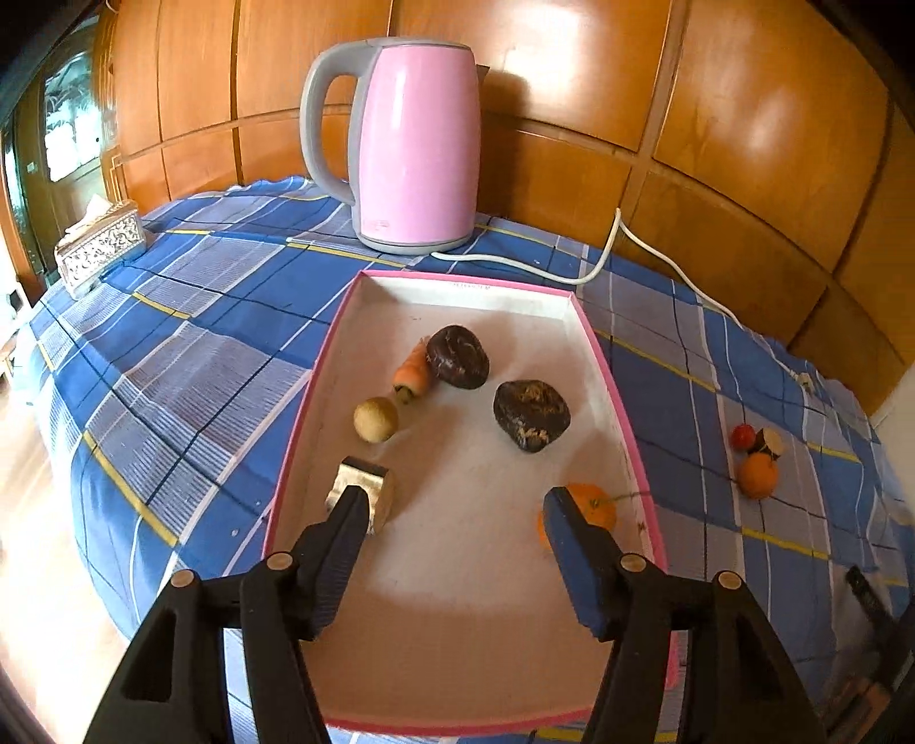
**Starting from the centre of the picture, which direction leads away from the orange fruit at (x=599, y=510), left or right?**
left

**With x counting up from the image's left edge, would assigning the pink kettle's x to the orange fruit at (x=599, y=510) by mistake give an x that is too small or too large?**
too small

**Suppose the image is a map with north at the bottom. Is the pink kettle north of the orange fruit at (x=599, y=510)?**
no

**If you index the photo as a matrix with rows counted from the top, does the pink kettle sit in a later row than the dark brown fruit at (x=529, y=409)?**
no

**First claim: the orange fruit at (x=599, y=510) is closer to the camera than the pink kettle. Second claim: the pink kettle is closer to the camera than the orange fruit at (x=599, y=510). Which should be accepted, the first claim or the second claim?**
the first claim

